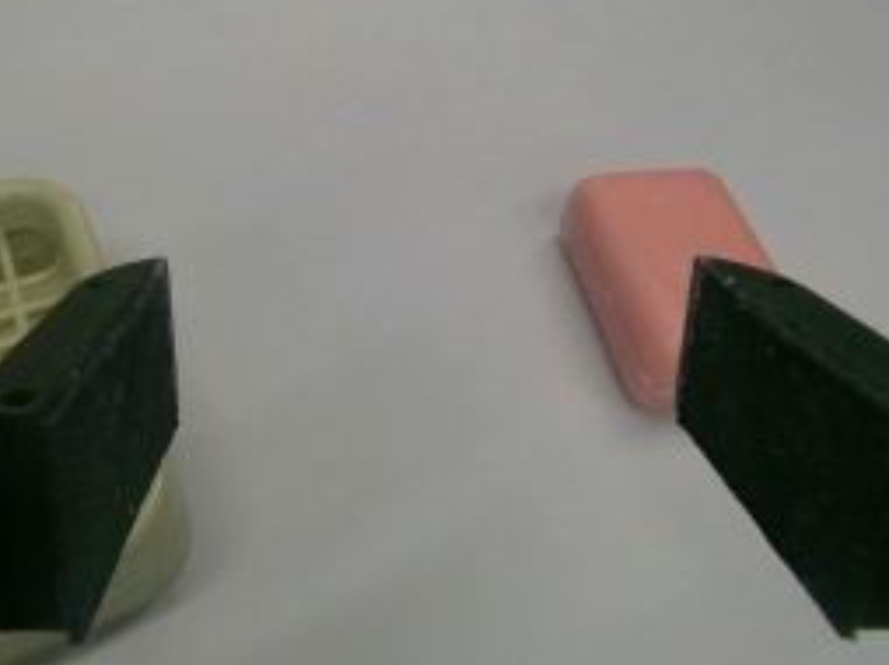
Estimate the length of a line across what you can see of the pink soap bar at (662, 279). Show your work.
True span ≈ 5.6 cm
Endpoints: (591, 311), (758, 238)
Span in pixels = sqrt((758 - 591)^2 + (311 - 238)^2) = 182 px
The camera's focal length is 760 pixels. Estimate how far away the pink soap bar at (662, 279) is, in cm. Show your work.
Distance from the camera = focal length * true span / span in pixels = 760 * 5.6 / 182 = 23.4 cm
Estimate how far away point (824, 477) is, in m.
0.07
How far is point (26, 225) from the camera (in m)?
0.23
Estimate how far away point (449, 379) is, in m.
0.23
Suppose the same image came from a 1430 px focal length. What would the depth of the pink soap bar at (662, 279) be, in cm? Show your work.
Distance from the camera = focal length * true span / span in pixels = 1430 * 5.6 / 182 = 44.0 cm
